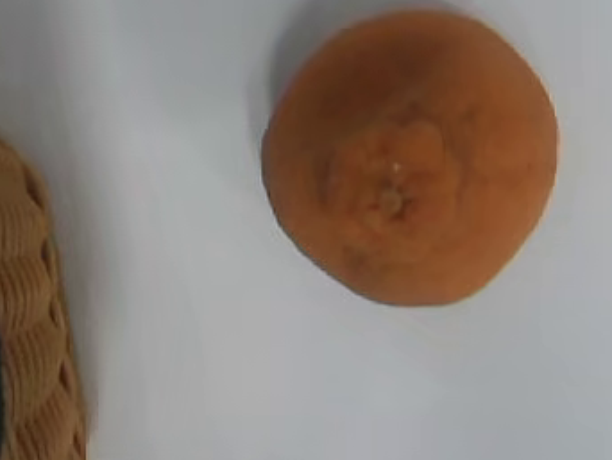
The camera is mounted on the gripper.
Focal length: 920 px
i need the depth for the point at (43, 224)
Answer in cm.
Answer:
Looks like 30.7 cm.
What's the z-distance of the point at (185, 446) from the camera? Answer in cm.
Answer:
32.1 cm, roughly.
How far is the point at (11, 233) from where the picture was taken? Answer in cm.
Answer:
26.8 cm, roughly.
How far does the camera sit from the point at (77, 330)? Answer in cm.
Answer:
Close to 32.3 cm.
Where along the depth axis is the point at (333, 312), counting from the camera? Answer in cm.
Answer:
That's 30.2 cm.
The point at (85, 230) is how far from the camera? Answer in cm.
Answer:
The camera is 31.6 cm from the point at (85, 230).
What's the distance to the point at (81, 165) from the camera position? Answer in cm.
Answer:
It's roughly 31.3 cm from the lens.
